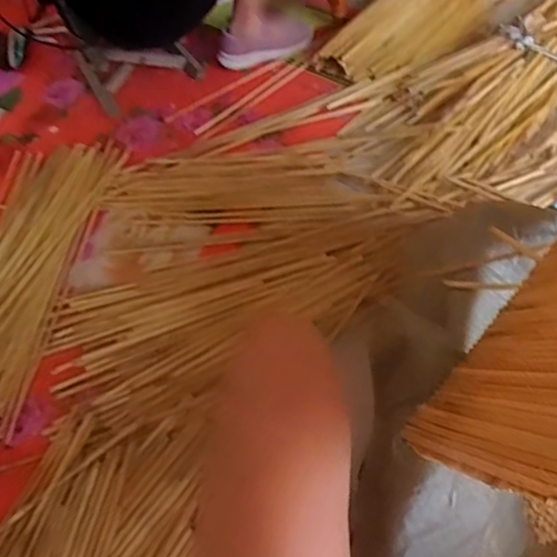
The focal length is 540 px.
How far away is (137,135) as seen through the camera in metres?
1.32

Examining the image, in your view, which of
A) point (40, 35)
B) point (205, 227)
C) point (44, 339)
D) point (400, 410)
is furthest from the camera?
point (40, 35)

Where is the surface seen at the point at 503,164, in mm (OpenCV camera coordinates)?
(475, -239, 1089)

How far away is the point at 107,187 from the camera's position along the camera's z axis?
1190mm

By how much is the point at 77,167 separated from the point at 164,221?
24.8cm

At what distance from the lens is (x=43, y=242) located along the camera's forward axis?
1.13m

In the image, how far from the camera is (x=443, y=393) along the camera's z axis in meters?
0.59

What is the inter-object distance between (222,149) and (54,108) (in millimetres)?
454

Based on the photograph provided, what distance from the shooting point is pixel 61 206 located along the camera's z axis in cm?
118.3

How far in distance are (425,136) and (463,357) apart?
27.04 inches

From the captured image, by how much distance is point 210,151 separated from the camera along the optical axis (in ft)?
4.04

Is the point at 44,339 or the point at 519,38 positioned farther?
the point at 519,38

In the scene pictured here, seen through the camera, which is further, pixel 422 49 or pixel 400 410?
pixel 422 49

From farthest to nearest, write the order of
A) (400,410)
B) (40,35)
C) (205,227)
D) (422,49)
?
(40,35) → (422,49) → (205,227) → (400,410)

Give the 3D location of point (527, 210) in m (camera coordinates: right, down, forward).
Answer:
(0.341, -0.093, 0.708)

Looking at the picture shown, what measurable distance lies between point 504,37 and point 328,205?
589mm

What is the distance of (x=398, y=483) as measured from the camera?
1.885 ft

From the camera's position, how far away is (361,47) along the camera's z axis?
1.29 metres

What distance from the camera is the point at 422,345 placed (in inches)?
24.25

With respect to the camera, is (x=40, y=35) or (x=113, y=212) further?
(x=40, y=35)

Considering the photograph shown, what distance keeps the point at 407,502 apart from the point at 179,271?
681 mm

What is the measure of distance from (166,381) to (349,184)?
0.54 metres

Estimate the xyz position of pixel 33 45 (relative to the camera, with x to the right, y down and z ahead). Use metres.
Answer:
(-0.647, -0.621, 1.463)
